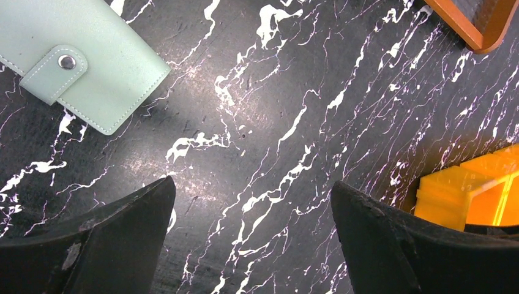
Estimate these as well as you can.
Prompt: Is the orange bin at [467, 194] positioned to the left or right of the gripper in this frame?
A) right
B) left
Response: A) right

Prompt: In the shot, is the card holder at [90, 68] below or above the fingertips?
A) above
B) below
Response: A) above

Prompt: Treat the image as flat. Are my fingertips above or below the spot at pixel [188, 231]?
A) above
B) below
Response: A) above

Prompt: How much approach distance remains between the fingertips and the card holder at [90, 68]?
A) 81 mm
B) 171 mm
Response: A) 81 mm

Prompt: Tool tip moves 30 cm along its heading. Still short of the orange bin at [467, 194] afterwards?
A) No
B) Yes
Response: A) No

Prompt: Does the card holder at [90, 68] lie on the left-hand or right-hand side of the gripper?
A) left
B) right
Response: A) left

